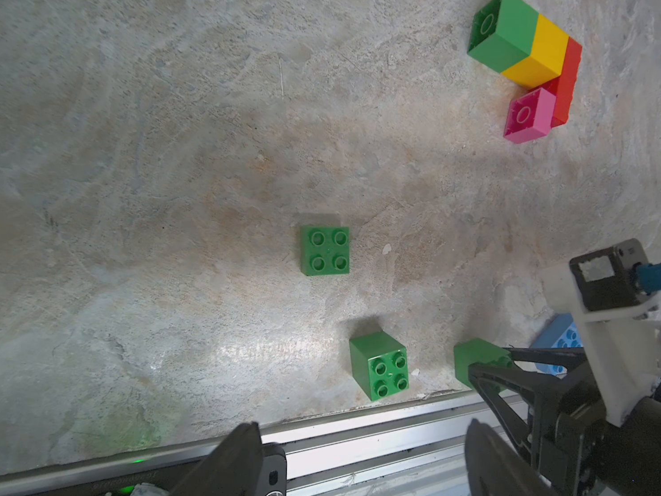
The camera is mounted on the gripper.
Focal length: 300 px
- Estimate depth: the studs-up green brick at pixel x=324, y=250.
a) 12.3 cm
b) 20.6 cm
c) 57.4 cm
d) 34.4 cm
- b) 20.6 cm
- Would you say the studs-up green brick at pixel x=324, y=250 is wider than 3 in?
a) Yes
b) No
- b) No
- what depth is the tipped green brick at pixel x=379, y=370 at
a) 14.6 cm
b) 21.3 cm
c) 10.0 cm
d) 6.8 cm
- b) 21.3 cm
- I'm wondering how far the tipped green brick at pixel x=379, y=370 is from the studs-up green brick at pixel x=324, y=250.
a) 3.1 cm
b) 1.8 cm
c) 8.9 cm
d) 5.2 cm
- c) 8.9 cm
